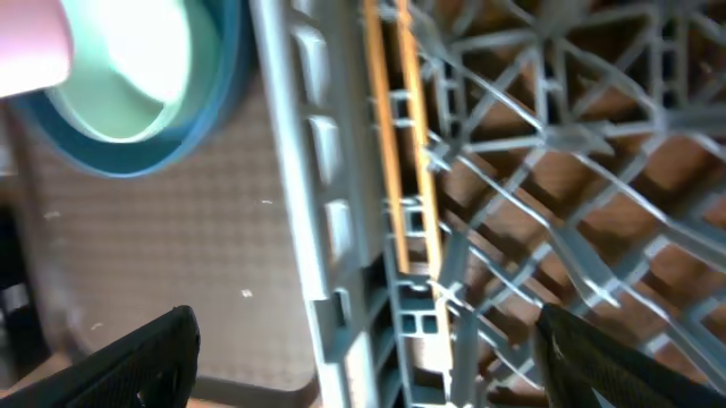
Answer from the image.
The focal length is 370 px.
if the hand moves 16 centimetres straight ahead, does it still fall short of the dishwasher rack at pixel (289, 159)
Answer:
No
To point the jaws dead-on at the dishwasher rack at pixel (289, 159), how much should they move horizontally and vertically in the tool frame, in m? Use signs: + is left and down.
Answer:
(+0.028, -0.026)
